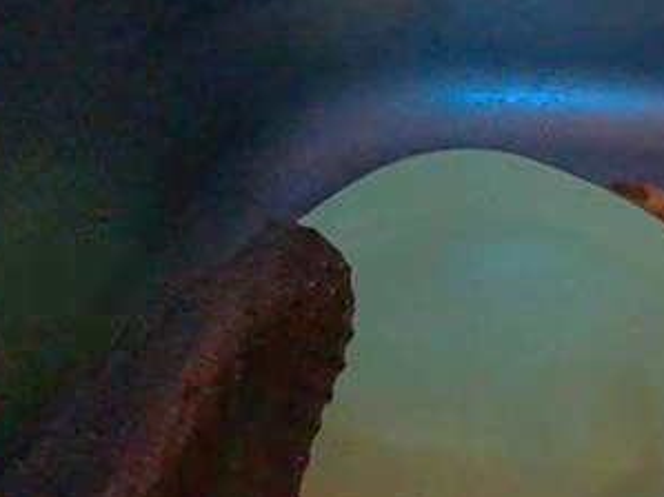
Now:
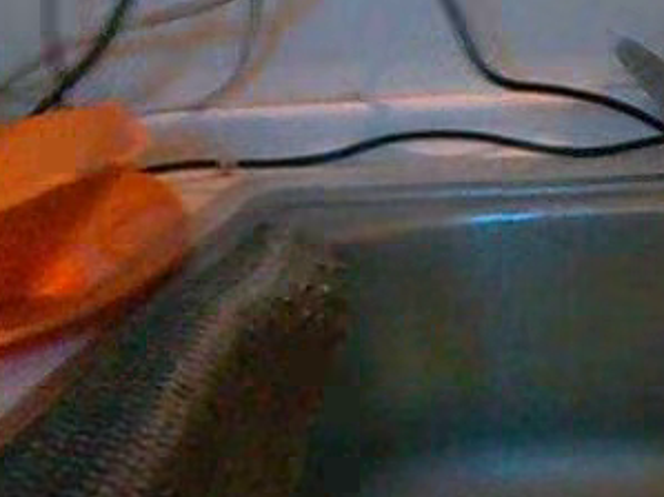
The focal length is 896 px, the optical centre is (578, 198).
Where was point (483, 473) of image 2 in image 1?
[445, 97]
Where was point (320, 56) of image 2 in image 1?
out of view
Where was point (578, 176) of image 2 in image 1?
out of view
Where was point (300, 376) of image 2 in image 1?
on the gripper
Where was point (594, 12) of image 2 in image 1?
out of view
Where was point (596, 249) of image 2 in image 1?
out of view
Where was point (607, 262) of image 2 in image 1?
out of view
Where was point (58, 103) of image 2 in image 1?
out of view
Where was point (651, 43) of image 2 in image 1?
out of view
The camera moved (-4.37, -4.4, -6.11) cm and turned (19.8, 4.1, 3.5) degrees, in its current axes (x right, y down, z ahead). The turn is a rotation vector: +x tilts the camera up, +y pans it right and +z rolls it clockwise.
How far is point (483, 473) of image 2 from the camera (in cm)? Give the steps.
In image 1: (445, 97)
Lens distortion: small
Corrected for the turn = (445, 97) rotated by (-19.8, -4.1, -3.5) degrees = (378, 422)
Shift in x = 378 - 483 = -105 px
Pixels from centre = 378 - 578 = -200 px
Depth = (focal length * move right - pixels from centre * move ahead) / shift = (896 * (-4.37) - (-200) * (-6.11)) / (-105) = (-3915.52 - 1222) / (-105) = -5137.52 / (-105) = 48.9 cm
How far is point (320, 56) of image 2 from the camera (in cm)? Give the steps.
In image 1: out of view, so can't triangulate
Depth: about 54.3 cm
